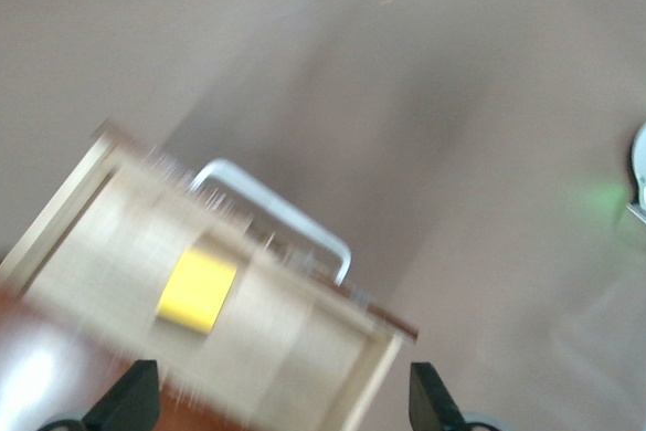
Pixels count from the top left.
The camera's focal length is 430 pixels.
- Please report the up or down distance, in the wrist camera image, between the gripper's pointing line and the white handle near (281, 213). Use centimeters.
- 3.9 centimeters up.
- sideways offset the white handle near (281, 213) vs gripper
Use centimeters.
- 2.8 centimeters to the left.
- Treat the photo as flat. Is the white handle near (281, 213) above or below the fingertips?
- Above.
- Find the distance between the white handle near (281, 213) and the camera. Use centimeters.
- 55.4 centimeters.
